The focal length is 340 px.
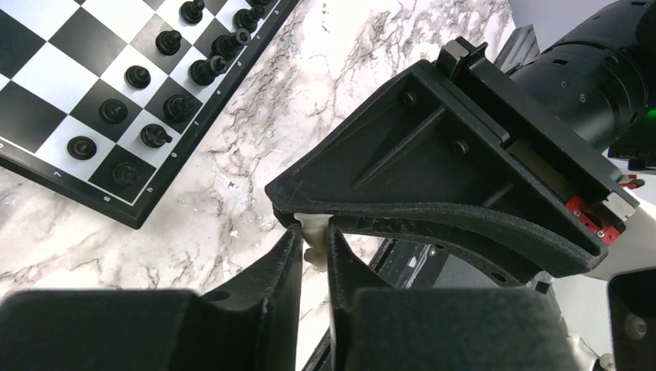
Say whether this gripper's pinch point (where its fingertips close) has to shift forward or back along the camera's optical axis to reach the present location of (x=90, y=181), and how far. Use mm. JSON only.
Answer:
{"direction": "forward", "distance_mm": 80}

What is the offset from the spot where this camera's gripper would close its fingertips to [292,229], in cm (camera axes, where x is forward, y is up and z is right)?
(-1.5, 0.3, -0.8)

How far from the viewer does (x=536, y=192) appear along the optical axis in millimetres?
119

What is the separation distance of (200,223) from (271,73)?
0.514ft

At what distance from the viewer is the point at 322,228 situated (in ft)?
0.47

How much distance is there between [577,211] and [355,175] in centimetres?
8.2

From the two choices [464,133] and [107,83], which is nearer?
[464,133]

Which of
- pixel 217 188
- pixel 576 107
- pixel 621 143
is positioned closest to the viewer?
pixel 576 107

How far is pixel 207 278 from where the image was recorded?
0.999 ft

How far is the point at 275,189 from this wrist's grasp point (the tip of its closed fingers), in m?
0.03

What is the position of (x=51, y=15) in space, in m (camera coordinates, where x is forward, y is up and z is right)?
(0.208, 0.109, -0.175)

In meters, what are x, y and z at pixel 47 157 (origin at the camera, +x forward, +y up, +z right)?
(0.213, 0.021, -0.182)

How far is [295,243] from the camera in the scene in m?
0.12

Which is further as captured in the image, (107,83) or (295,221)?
(107,83)

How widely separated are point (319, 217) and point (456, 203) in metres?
0.06

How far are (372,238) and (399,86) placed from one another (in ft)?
1.04

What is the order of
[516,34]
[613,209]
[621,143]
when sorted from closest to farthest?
[613,209] → [621,143] → [516,34]

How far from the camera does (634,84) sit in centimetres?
14.6

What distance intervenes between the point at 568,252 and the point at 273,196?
109 mm

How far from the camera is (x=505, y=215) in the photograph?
4.68 inches

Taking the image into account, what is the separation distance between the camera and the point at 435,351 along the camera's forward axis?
3.0 centimetres

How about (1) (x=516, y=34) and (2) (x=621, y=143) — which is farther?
(1) (x=516, y=34)

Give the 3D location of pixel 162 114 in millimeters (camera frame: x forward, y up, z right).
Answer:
(252, 57, -128)

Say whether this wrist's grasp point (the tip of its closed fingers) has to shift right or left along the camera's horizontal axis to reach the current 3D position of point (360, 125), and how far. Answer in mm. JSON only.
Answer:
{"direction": "right", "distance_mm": 20}

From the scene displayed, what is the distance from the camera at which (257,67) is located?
31.5cm

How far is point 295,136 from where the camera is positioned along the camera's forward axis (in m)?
0.35

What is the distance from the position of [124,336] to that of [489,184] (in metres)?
0.13
